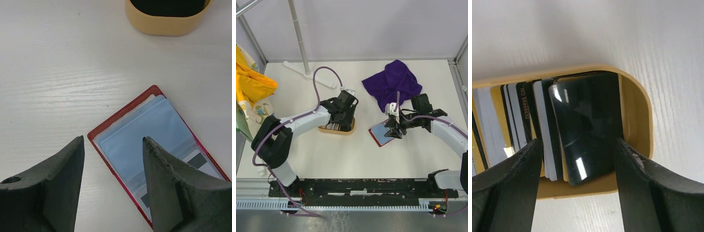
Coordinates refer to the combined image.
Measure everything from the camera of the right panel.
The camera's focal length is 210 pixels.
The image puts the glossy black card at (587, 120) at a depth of 16.1 centimeters.
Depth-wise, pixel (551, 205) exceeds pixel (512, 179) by 14.5 centimeters.
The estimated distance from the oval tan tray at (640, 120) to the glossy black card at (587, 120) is 4.0 centimeters.
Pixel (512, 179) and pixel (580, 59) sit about 12.3 centimeters from each other.
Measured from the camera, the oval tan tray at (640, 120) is 16.1 centimeters away.
